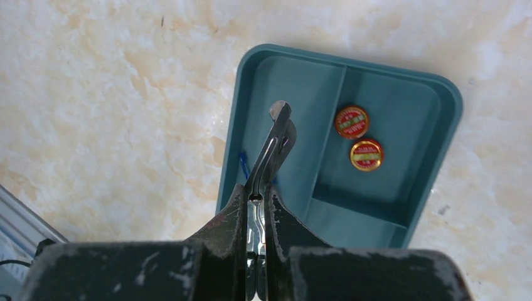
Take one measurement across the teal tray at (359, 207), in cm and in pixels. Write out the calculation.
Real size ≈ 15.5 cm
Edge pixels: (228, 131), (437, 170)
Size in pixels = √((437 - 228)² + (170 - 131)²) = 213 px
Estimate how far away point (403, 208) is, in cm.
21.9
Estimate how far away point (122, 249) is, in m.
0.033
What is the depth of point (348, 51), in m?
0.206
